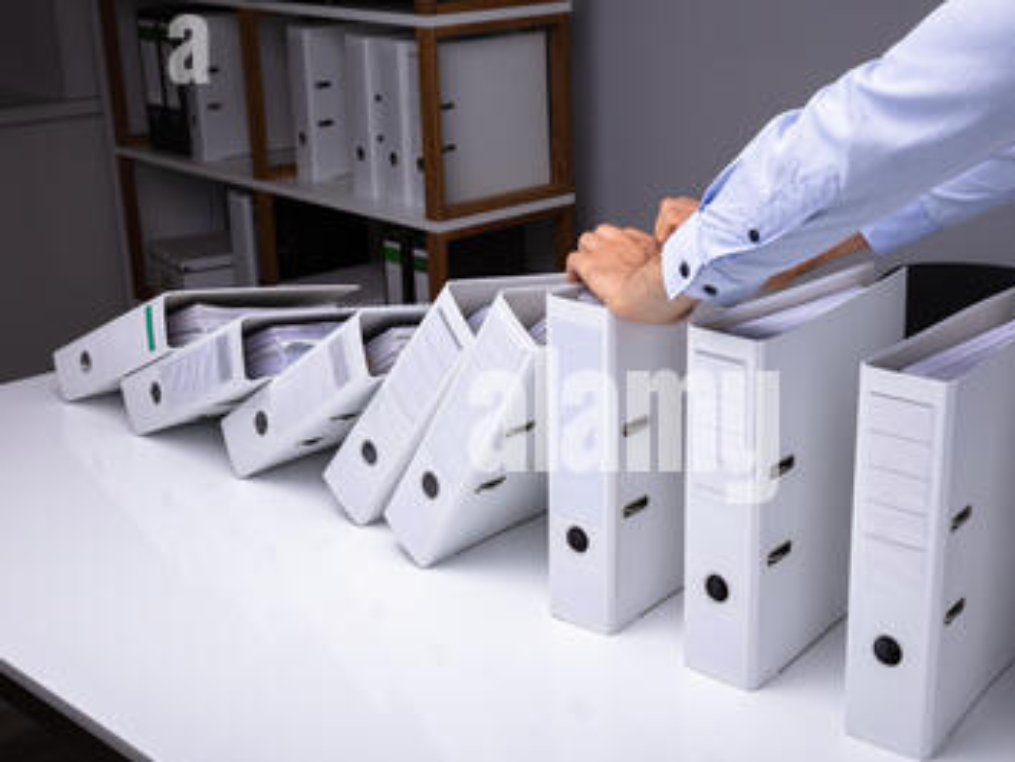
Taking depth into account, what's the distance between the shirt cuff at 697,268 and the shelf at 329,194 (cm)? It comes to 254.8 cm.
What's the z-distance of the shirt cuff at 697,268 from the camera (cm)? It's 186.3 cm away.
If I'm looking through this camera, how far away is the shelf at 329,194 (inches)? It's about 169.3 in away.
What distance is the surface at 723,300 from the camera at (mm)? 1924 mm from the camera.
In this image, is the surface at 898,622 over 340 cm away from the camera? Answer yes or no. No
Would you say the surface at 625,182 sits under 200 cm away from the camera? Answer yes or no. No
